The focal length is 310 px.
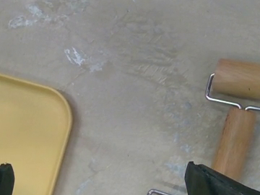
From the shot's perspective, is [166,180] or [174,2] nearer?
[166,180]

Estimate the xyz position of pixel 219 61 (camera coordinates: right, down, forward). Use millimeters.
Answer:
(79, -31, 284)

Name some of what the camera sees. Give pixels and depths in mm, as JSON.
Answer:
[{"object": "wooden roller", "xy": [234, 139], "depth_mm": 270}]

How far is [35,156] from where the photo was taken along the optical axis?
314mm

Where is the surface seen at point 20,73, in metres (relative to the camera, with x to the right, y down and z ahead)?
(-0.119, -0.025, 0.330)

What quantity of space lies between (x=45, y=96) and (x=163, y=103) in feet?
0.400

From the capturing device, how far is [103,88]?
31.8 cm

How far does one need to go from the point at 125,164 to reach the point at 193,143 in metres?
0.068

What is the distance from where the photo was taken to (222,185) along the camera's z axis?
0.107 m

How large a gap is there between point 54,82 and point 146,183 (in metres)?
0.139

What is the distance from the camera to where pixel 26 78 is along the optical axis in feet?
1.078

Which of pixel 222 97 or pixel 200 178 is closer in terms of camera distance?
pixel 200 178

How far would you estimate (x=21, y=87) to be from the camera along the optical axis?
326mm

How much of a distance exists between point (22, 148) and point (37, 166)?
25 millimetres

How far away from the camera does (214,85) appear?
28.7cm

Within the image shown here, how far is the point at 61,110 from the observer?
31.8 cm

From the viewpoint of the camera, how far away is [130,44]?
0.321m
